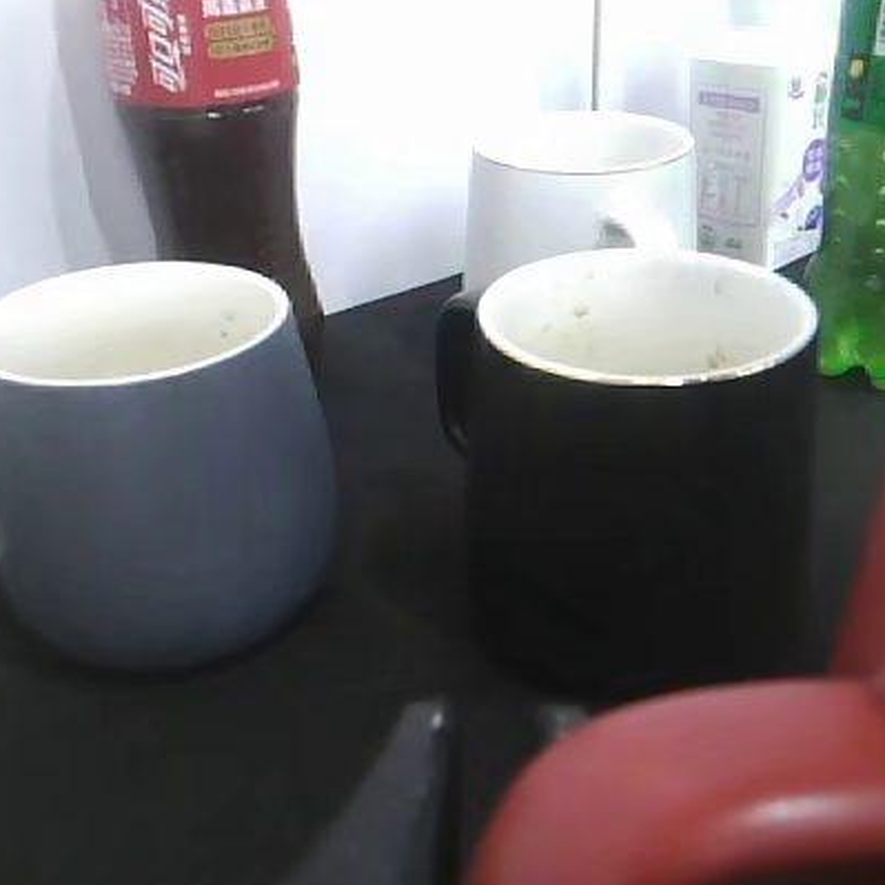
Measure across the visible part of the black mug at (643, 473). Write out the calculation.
Physical size ≈ 8.0 cm
Endpoints: (469, 473), (810, 473)
Size in pixels = 810 - 469 = 341 px
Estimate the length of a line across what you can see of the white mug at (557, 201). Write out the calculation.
Physical size ≈ 8.0 cm
Endpoints: (469, 201), (695, 201)
Size in pixels = 695 - 469 = 226 px
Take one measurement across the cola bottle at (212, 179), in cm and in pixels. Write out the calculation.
Physical size ≈ 5.1 cm
Endpoints: (141, 186), (295, 172)
Size in pixels = √((295 - 141)² + (186 - 172)²) = 155 px
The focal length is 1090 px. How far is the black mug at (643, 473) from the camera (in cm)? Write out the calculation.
Depth = focal length × physical size / size in pixels = 1090 × 8.0 / 341 = 25.6 cm
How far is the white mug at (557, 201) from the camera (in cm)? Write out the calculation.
Depth = focal length × physical size / size in pixels = 1090 × 8.0 / 226 = 38.6 cm
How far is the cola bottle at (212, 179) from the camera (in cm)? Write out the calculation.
Depth = focal length × physical size / size in pixels = 1090 × 5.1 / 155 = 35.9 cm
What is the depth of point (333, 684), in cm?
26.6
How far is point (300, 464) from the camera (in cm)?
27.3
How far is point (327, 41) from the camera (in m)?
0.432
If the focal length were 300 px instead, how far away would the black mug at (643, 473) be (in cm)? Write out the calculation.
Depth = focal length × physical size / size in pixels = 300 × 8.0 / 341 = 7.0 cm
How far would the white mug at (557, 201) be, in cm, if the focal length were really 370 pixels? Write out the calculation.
Depth = focal length × physical size / size in pixels = 370 × 8.0 / 226 = 13.1 cm
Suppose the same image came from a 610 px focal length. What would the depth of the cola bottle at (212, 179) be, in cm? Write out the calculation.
Depth = focal length × physical size / size in pixels = 610 × 5.1 / 155 = 20.1 cm
